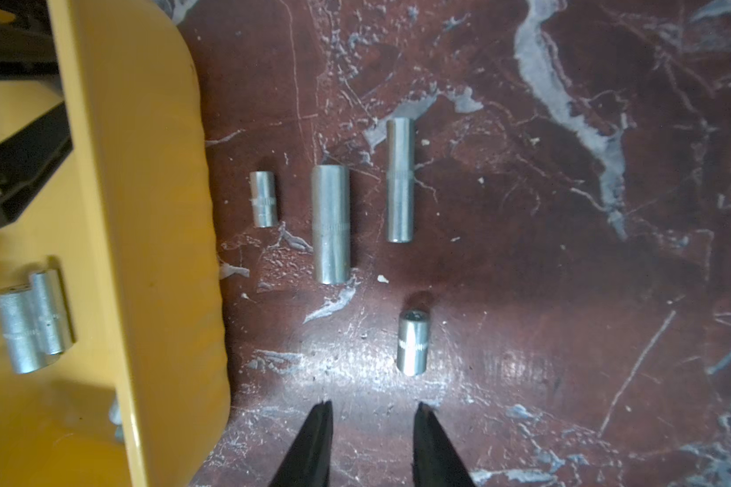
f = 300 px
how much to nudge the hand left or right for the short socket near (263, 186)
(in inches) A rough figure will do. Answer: left by 2
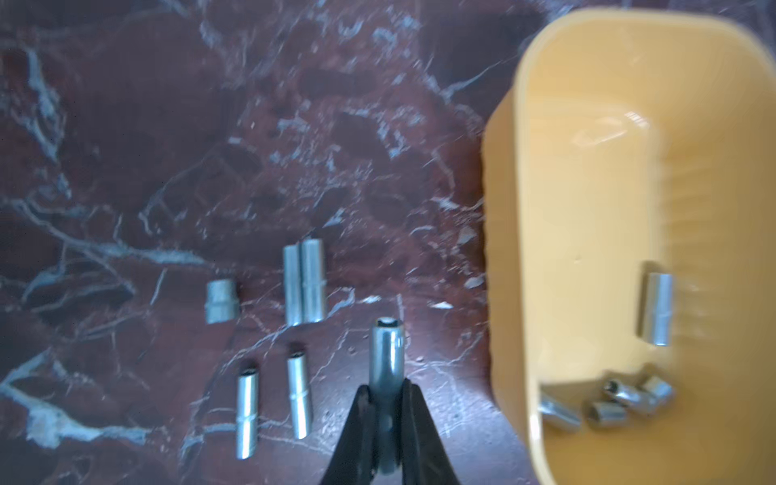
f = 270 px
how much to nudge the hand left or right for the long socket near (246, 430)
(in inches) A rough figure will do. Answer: left by 3
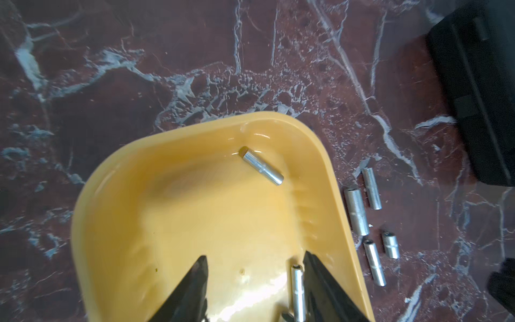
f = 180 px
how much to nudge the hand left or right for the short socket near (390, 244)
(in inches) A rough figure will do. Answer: right by 6
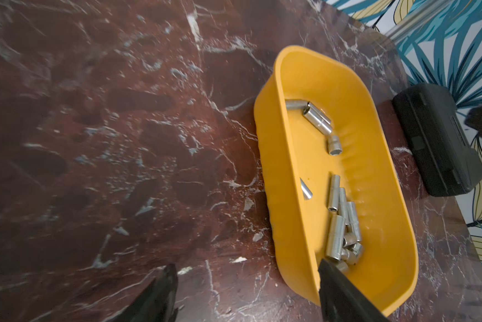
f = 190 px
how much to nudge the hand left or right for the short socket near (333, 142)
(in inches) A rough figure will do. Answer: right by 5
